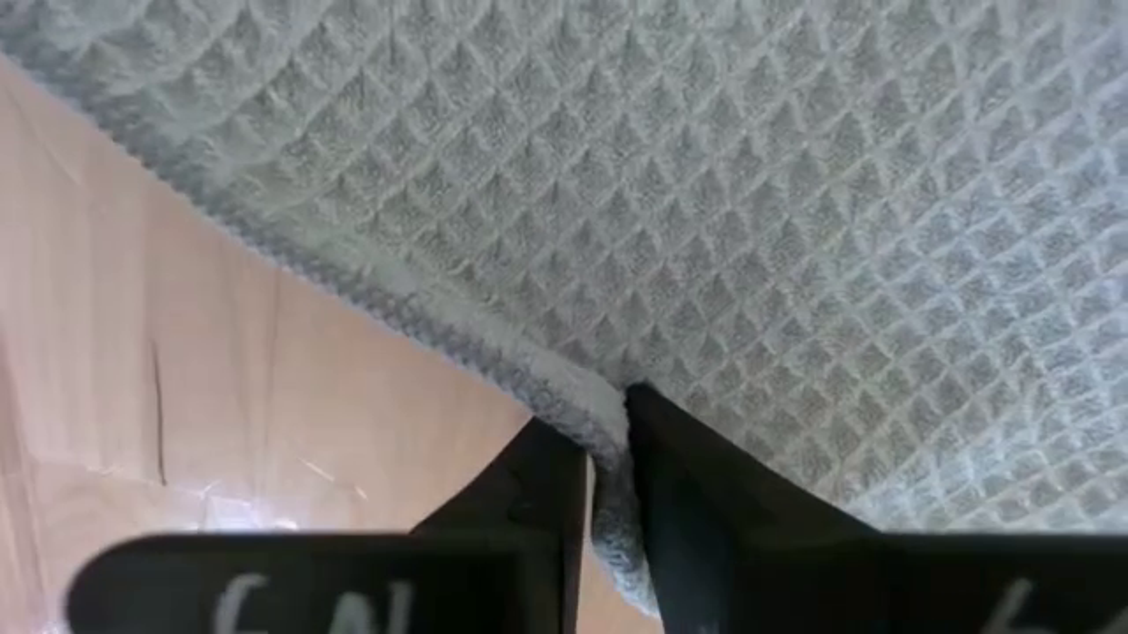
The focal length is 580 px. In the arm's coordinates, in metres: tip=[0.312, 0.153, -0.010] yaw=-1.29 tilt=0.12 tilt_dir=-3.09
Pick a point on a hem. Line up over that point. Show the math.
Hem: at (561, 397)
Spot straight below the gripper: (619, 413)
Offset right in the image: about -0.010 m
Offset up in the image: about 0.012 m
Image right, in the arm's axes = (cos(yaw), sin(yaw)) = (cos(-1.29), sin(-1.29)) = (0.277, -0.961)
Image up, in the arm's axes = (-sin(yaw), cos(yaw)) = (0.961, 0.277)
Move = offset right * image right + offset up * image up = -0.010 * (0.277, -0.961) + 0.012 * (0.961, 0.277) = (0.009, 0.013) m
Target = tip + move = (0.312, 0.153) + (0.009, 0.013) = (0.321, 0.166) m
Length of the move = sqrt(0.009^2 + 0.013^2) = 0.016 m
Lined up to begin with (within 0.02 m)? 0.016 < 0.02, so yes
